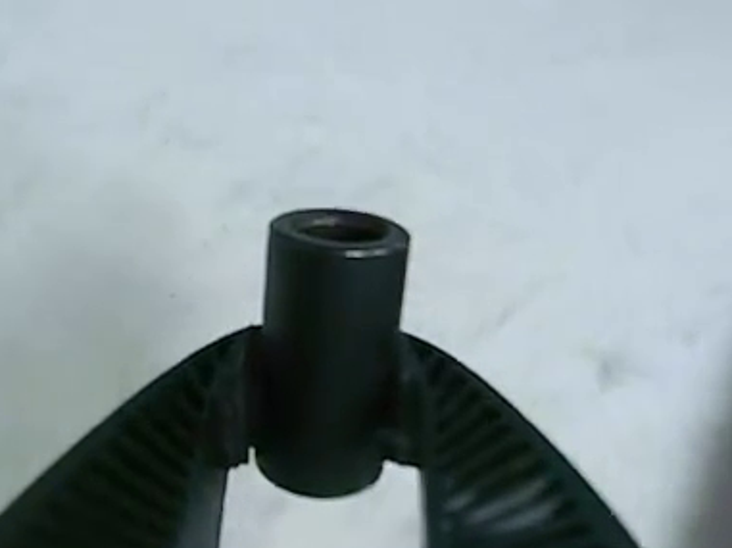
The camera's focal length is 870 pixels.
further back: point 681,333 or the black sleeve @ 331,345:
Point 681,333
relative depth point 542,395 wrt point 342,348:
13 cm
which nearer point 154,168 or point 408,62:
Point 154,168
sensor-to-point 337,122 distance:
29 cm
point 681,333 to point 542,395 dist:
6 cm
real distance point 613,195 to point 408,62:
9 cm
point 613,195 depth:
31 cm
